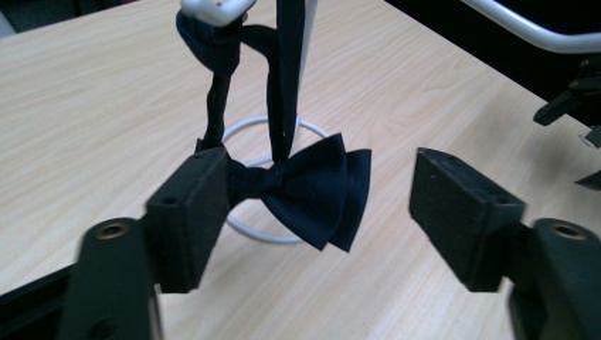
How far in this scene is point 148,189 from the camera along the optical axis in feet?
0.853

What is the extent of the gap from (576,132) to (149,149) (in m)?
0.525

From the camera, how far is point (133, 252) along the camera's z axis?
2.47 inches

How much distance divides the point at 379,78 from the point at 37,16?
1.653 metres

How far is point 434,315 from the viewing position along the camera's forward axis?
9.55 inches

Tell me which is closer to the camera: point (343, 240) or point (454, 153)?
point (343, 240)

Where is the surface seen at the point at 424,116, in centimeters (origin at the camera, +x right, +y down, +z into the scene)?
(15.0, -6.5, 37.2)

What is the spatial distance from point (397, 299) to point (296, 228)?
0.150m

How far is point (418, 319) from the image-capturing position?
239 mm

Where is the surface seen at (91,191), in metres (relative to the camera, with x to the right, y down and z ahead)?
(-0.171, 0.018, 0.250)

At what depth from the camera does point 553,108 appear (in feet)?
1.073

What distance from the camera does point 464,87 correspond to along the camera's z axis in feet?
1.380

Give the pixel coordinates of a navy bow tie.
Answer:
(312, 187)

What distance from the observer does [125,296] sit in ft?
0.173

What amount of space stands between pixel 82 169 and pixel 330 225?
0.233m

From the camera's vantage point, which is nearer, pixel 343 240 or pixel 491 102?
pixel 343 240

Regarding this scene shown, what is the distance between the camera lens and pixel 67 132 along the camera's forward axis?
27.7 centimetres

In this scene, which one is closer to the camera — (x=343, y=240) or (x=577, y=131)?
(x=343, y=240)
